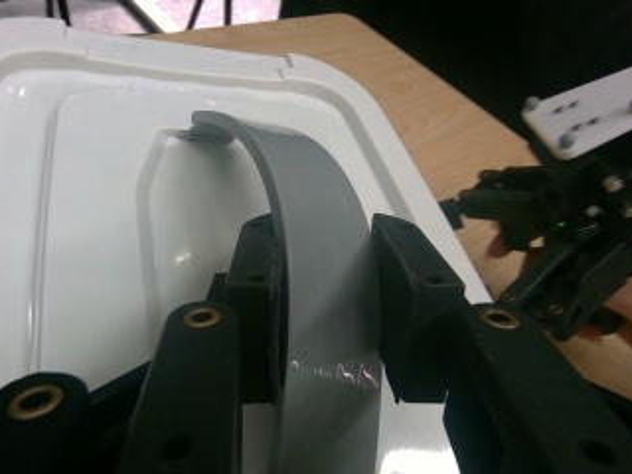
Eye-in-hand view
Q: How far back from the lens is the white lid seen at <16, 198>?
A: About 155 mm.
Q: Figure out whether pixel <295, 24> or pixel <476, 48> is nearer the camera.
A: Pixel <295, 24> is nearer the lens.
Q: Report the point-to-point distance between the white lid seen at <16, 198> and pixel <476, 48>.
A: approx 1342 mm
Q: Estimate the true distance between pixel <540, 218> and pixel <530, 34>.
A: The distance is about 1109 mm.
